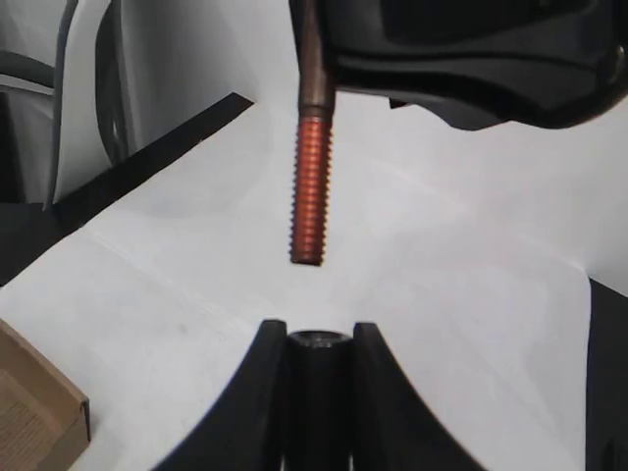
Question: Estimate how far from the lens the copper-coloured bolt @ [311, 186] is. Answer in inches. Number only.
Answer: 3.4

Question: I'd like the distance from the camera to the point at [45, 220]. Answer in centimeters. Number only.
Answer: 50.1

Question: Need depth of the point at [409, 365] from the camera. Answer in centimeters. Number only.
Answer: 41.3

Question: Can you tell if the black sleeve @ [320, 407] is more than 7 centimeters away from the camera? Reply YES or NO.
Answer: YES.

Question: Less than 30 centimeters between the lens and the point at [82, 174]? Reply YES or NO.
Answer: NO.

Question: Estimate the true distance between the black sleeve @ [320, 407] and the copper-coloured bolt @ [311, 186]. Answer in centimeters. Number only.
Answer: 4.9

